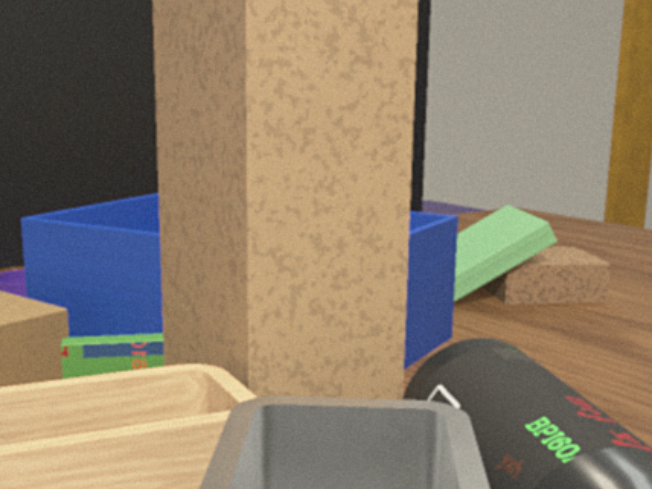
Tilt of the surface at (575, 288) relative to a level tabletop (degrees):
90
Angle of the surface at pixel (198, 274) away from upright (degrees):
0
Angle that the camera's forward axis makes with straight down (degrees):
79
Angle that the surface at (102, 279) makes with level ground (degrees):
90
